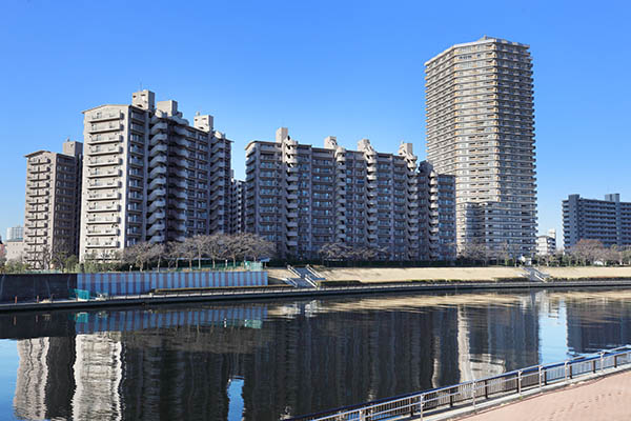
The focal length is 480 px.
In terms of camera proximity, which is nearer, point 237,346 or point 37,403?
point 37,403

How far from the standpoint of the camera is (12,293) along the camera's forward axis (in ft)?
194

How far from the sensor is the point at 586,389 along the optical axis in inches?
770

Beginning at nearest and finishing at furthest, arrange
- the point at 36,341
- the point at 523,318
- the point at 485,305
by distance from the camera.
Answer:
the point at 36,341
the point at 523,318
the point at 485,305

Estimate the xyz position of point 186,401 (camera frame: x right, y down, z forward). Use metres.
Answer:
(-5.99, 8.88, 22.44)

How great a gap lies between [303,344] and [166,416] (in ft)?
56.3

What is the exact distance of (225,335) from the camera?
40656mm

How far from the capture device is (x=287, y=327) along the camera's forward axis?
44812 millimetres

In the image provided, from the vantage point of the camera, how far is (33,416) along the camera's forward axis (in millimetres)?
20469

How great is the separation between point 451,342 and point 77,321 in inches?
1434

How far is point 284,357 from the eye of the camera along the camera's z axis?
105 ft

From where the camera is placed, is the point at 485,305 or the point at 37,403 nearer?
the point at 37,403

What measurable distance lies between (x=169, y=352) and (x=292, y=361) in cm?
902

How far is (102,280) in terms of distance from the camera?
67312mm

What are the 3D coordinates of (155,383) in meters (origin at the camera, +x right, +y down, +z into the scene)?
(-8.44, 9.11, 25.41)

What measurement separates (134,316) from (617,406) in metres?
47.0

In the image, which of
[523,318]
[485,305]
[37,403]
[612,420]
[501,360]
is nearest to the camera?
[612,420]

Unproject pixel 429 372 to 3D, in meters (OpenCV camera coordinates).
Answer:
(6.74, 9.53, 28.50)

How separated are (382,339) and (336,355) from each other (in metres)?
7.36

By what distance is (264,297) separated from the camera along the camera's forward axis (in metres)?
72.9

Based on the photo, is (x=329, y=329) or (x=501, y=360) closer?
(x=501, y=360)

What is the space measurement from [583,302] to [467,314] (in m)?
28.2

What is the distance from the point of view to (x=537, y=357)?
3344 cm
